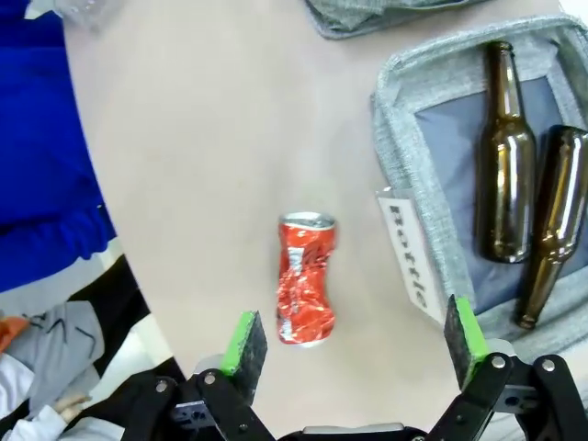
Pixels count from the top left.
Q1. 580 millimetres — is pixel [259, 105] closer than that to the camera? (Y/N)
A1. Y

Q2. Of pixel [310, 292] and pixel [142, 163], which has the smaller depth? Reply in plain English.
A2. Between pixel [310, 292] and pixel [142, 163], the lens is nearest to pixel [310, 292].

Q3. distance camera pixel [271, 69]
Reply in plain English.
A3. Pixel [271, 69] is at a depth of 306 millimetres.

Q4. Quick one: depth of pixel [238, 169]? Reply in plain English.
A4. Pixel [238, 169] sits 333 millimetres from the camera.

